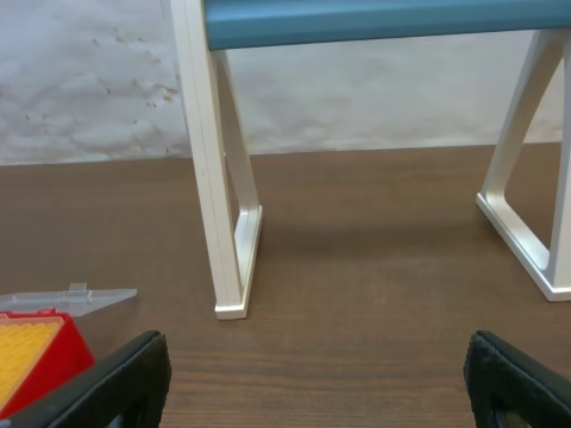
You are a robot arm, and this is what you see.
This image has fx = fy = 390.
<question>Identify whichever of point (550,316) and point (388,259) lies farther from the camera.</question>
<answer>point (388,259)</answer>
<question>what is distance of point (256,320) to the camera
Report lengths in centimeters.</question>
<answer>33.4</answer>
<question>How much distance separates the camera from point (54,265) (centimeters)?</question>
<answer>43.4</answer>
<question>Tell me the distance from the camera to point (508,124). Report lengths in centimeters.</question>
<answer>36.1</answer>
<question>I want to know how far point (345,32) is from the camera. Report lengths in centimeters.</question>
<answer>27.0</answer>
<question>Tell me the distance from the camera to point (311,367). Report lengths in centimeters.</question>
<answer>28.7</answer>
